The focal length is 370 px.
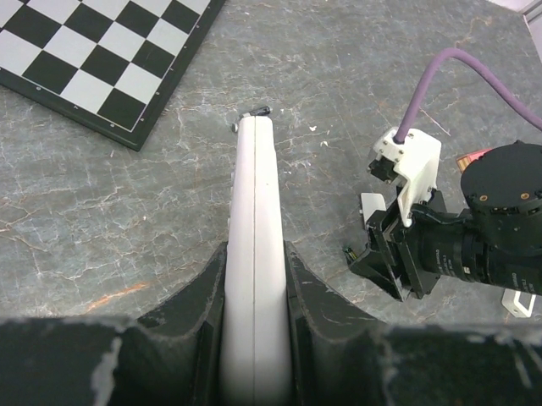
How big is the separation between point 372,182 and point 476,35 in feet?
1.480

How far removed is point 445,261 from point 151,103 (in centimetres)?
31.4

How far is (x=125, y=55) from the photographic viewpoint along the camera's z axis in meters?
0.373

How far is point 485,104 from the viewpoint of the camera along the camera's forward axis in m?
0.650

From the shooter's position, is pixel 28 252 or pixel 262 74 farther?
pixel 262 74

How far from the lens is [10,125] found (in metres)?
0.328

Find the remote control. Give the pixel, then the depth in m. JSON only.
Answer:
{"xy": [255, 186], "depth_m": 0.127}

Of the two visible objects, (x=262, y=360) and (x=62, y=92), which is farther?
(x=62, y=92)

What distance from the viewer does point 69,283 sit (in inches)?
12.27

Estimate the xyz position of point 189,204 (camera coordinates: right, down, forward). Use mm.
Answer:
(-85, 1, 376)

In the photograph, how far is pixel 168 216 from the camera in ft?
1.193

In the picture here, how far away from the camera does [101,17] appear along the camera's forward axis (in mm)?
373

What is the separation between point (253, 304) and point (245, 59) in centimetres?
42.5

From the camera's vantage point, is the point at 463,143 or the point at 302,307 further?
the point at 463,143

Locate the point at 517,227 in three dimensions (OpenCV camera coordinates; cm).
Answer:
(15.6, 1.5, 23.4)

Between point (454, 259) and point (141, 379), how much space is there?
0.310 meters

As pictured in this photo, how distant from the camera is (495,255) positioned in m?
0.278

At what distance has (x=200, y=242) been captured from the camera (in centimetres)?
36.9
